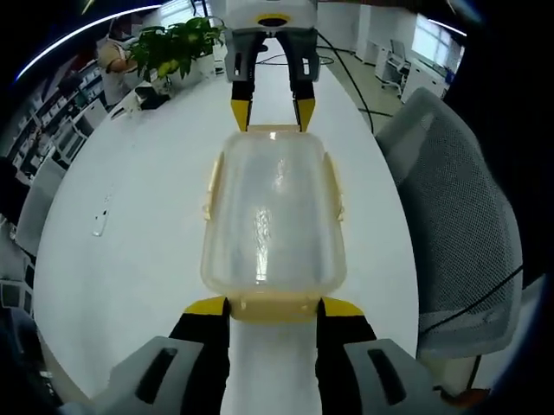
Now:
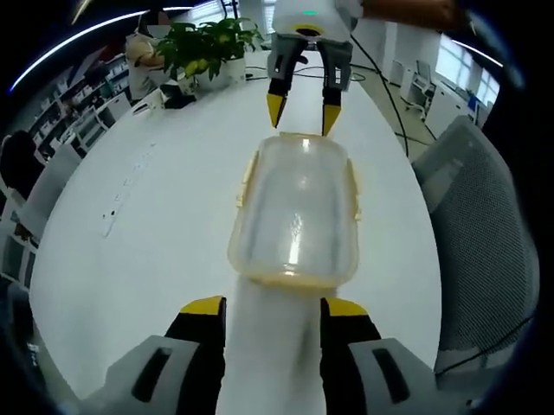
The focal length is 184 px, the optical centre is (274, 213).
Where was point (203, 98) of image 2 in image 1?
[177, 96]
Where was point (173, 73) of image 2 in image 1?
[146, 75]
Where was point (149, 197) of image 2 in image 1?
[136, 195]
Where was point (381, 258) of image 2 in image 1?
[346, 224]
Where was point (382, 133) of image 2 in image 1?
[347, 113]
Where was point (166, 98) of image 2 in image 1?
[141, 99]
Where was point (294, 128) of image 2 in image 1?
[262, 116]
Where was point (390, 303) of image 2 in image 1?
[360, 265]
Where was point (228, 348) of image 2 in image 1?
hidden
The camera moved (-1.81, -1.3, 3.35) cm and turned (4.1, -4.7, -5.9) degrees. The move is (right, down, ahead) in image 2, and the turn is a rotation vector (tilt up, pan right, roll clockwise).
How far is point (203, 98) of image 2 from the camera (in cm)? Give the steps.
Same point in image 1: (177, 96)
Lens distortion: too large to triangulate
Estimated depth: about 51.2 cm
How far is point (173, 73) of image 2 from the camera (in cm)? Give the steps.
Same point in image 1: (146, 75)
Lens distortion: too large to triangulate
Estimated depth: about 46.5 cm
